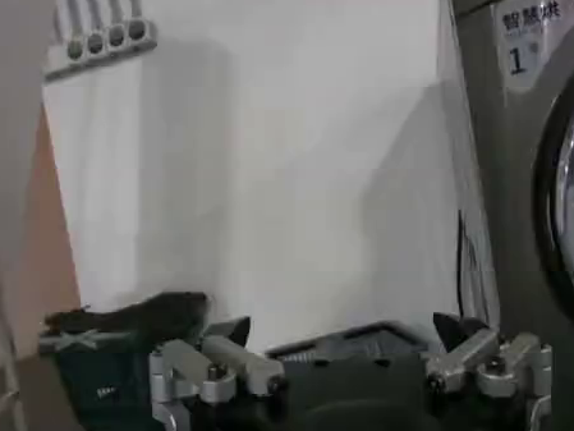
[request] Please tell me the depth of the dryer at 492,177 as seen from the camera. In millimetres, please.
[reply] 580
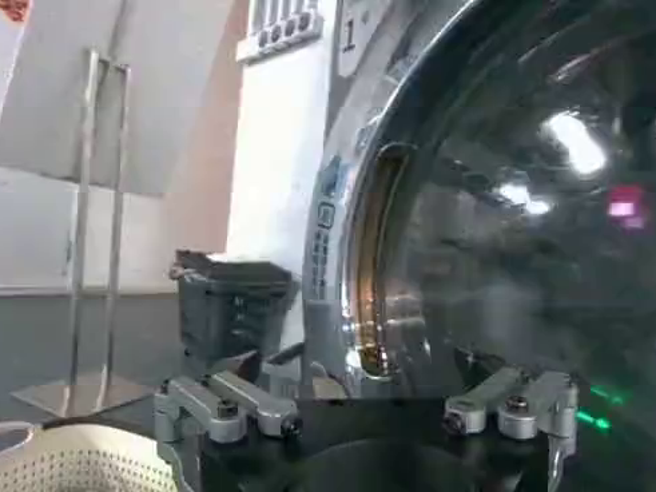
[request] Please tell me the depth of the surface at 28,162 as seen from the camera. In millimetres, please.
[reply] 1183
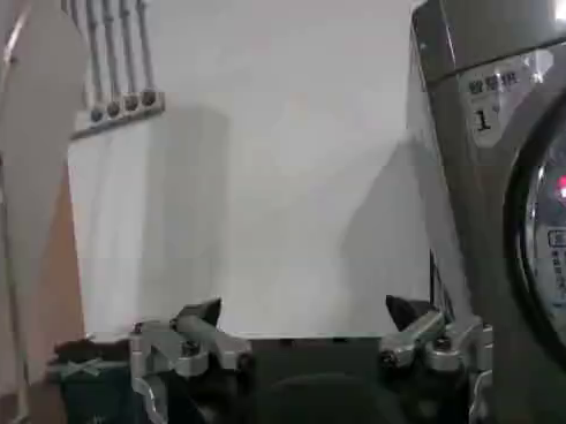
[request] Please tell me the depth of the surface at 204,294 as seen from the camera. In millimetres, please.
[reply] 1579
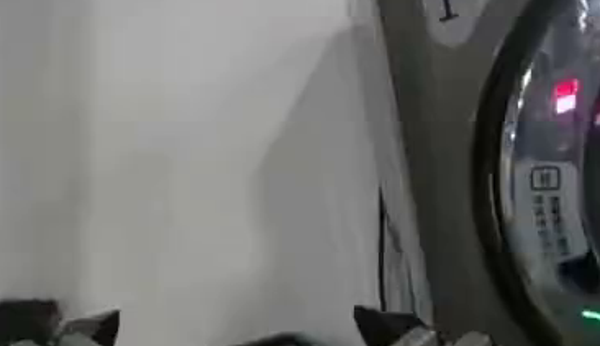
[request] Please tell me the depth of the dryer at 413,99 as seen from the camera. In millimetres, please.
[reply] 636
